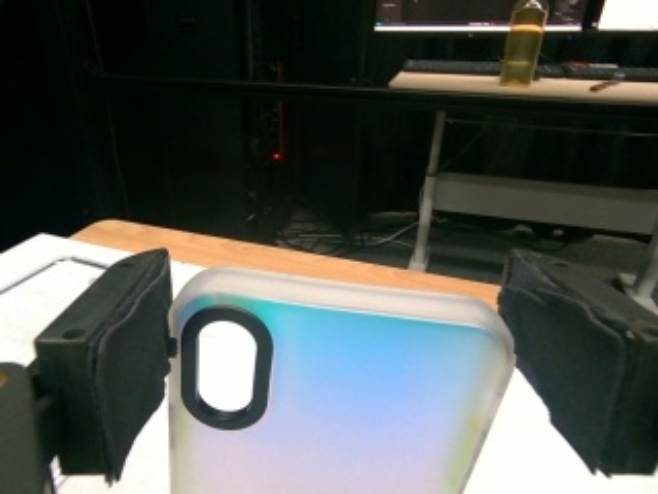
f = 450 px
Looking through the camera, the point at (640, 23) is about 4.3 feet away.
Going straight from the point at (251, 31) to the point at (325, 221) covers 2.7 feet.
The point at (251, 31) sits 5.3 feet from the camera.
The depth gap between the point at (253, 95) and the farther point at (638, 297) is 1.8 feet.
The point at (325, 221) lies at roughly 6.6 feet from the camera.
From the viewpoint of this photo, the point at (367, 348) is 0.3 feet away.
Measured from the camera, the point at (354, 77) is 4.9 feet away.
